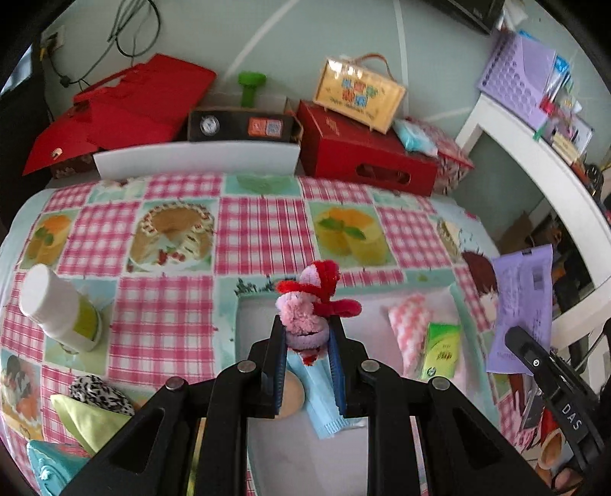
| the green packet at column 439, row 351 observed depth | 8.3 in |
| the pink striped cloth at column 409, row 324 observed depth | 8.8 in |
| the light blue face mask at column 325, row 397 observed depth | 7.1 in |
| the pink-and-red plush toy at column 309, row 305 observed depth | 4.4 in |
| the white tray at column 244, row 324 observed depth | 8.8 in |
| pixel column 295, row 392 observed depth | 7.2 in |
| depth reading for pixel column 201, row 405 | 2.6 in |
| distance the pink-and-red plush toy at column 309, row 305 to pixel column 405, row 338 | 6.1 in |
